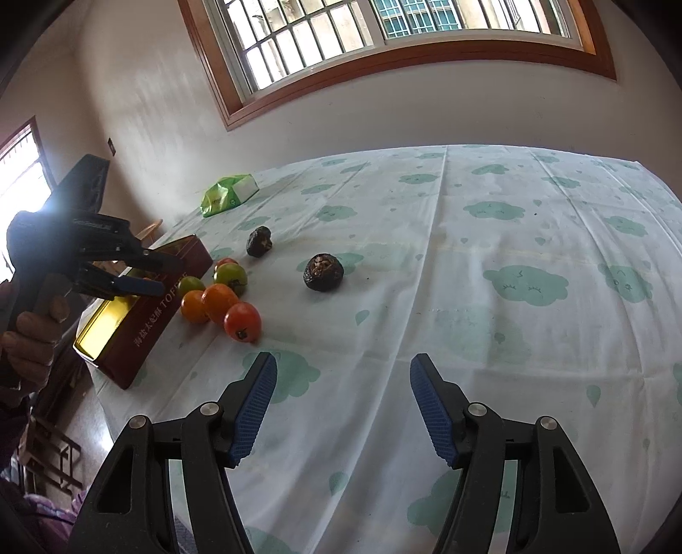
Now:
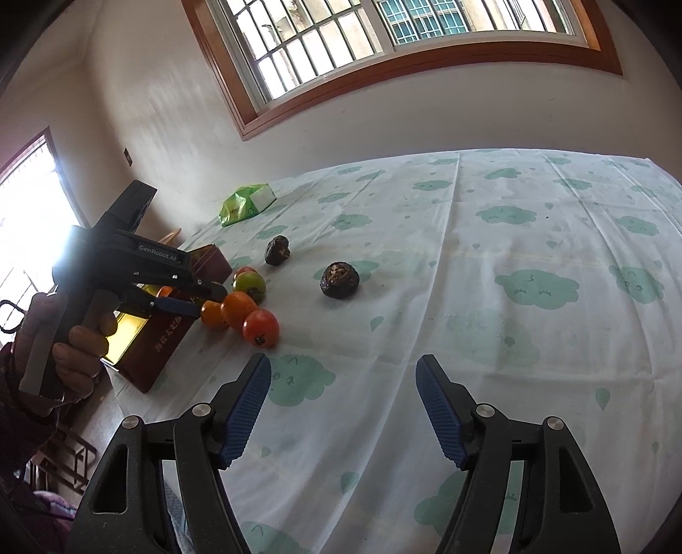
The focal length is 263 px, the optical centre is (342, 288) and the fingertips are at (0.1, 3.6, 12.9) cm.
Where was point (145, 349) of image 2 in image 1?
[124, 343]
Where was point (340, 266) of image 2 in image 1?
[324, 258]
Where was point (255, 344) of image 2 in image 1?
[237, 338]
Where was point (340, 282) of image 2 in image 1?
[324, 274]
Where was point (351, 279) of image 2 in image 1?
[336, 272]
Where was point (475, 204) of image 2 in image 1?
[463, 198]
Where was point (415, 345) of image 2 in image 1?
[403, 341]
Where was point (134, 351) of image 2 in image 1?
[113, 346]
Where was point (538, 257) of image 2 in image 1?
[528, 253]
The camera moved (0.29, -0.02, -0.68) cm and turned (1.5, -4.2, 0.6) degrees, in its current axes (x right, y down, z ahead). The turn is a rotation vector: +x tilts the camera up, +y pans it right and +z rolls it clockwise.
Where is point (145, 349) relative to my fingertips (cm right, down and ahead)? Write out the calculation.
Same point in image 1: (124, 343)
Lens distortion: too large to triangulate
Depth ≈ 23.3 cm
Right of the camera ≈ -22.6 cm
Down from the camera ≈ 6.9 cm
From the fingertips = (right, down, depth) - fingertips = (-22.6, 6.9, 23.3) - (0.1, 3.6, 12.9) = (-22.7, 3.3, 10.4) cm
Between the fingers? no
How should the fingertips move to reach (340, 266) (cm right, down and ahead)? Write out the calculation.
Same point in image 1: (324, 258)
Lens distortion: small
With the camera's turn undone = (324, 258) rotated by (-1.5, 4.2, -0.6) degrees = (343, 265)
Shift in x = 343 - 340 = 3 px, too small to triangulate
Depth ≈ 23.8 cm
Right of the camera = (x - centre x) · depth / focal length = (340 - 342) · 23.8 / 263 = -0.2 cm
Down from the camera = (y - centre y) · depth / focal length = (266 - 288) · 23.8 / 263 = -2.0 cm
From the fingertips = (right, down, depth) - fingertips = (-0.2, -2.0, 23.8) - (0.1, 3.6, 12.9) = (-0.3, -5.6, 10.9) cm
Between the fingers? no
